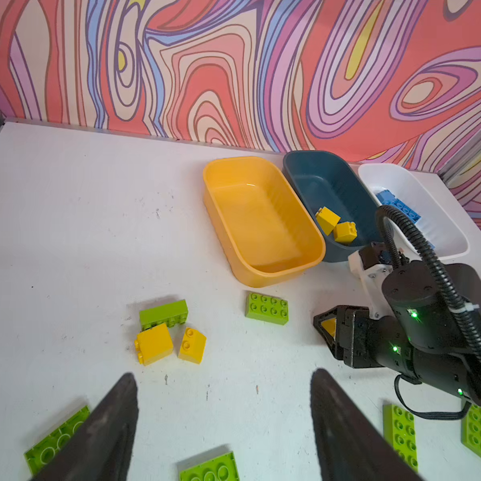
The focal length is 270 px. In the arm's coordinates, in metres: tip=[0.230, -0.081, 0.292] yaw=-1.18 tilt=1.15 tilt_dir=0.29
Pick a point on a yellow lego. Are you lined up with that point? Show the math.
Yellow lego: at (152, 343)
Going straight down, the gripper lands at: (163, 445)
Gap right in the image ≈ -0.027 m
Gap up in the image ≈ 0.097 m
Image right, in the arm's axes = (cos(yaw), sin(yaw)) = (cos(-1.18), sin(-1.18)) = (0.381, -0.925)
Image up, in the arm's axes = (-sin(yaw), cos(yaw)) = (0.925, 0.381)
Move = gap right × image right + gap up × image up = -0.027 × (0.381, -0.925) + 0.097 × (0.925, 0.381) = (0.079, 0.062) m
Target = tip + move = (0.230, -0.081) + (0.079, 0.062) = (0.309, -0.019) m
Length of the move = √(0.079² + 0.062²) = 0.100 m
Lined up (within 0.02 m)? 0.100 ≥ 0.02, so no
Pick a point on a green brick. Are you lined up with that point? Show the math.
Green brick: at (265, 308)
Going straight down, the gripper lands at: (163, 445)
Gap right in the image ≈ 0.133 m
Gap up in the image ≈ 0.159 m
Image right, in the arm's axes = (cos(yaw), sin(yaw)) = (cos(-1.18), sin(-1.18)) = (0.381, -0.925)
Image up, in the arm's axes = (-sin(yaw), cos(yaw)) = (0.925, 0.381)
Move = gap right × image right + gap up × image up = 0.133 × (0.381, -0.925) + 0.159 × (0.925, 0.381) = (0.198, -0.062) m
Target = tip + move = (0.230, -0.081) + (0.198, -0.062) = (0.428, -0.143) m
Length of the move = √(0.198² + (-0.062)²) = 0.207 m
Lined up (within 0.02 m)? 0.207 ≥ 0.02, so no
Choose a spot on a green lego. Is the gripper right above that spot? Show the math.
Green lego: at (399, 419)
Going straight down, the gripper lands at: (163, 445)
Gap right in the image ≈ 0.309 m
Gap up in the image ≈ 0.026 m
Image right, in the arm's axes = (cos(yaw), sin(yaw)) = (cos(-1.18), sin(-1.18)) = (0.381, -0.925)
Image up, in the arm's axes = (-sin(yaw), cos(yaw)) = (0.925, 0.381)
Move = gap right × image right + gap up × image up = 0.309 × (0.381, -0.925) + 0.026 × (0.925, 0.381) = (0.142, -0.276) m
Target = tip + move = (0.230, -0.081) + (0.142, -0.276) = (0.372, -0.357) m
Length of the move = √(0.142² + (-0.276)²) = 0.310 m
Lined up (within 0.02 m)? 0.310 ≥ 0.02, so no
